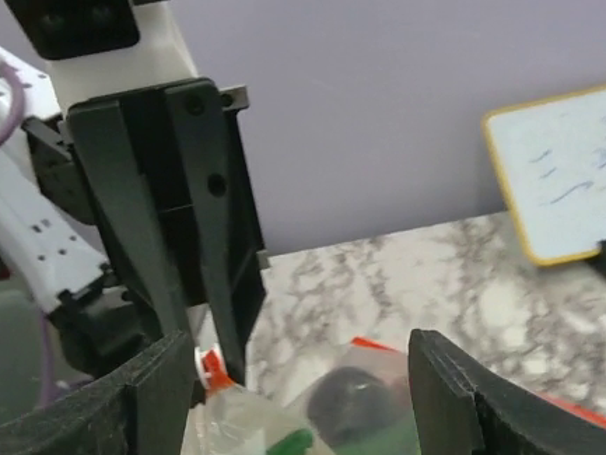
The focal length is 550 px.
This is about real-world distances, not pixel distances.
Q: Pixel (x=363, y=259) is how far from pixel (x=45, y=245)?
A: approx. 38.1 cm
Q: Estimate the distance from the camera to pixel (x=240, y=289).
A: approx. 23.7 cm
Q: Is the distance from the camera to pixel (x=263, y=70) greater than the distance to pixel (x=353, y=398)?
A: yes
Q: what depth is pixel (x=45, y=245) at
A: approx. 49.8 cm
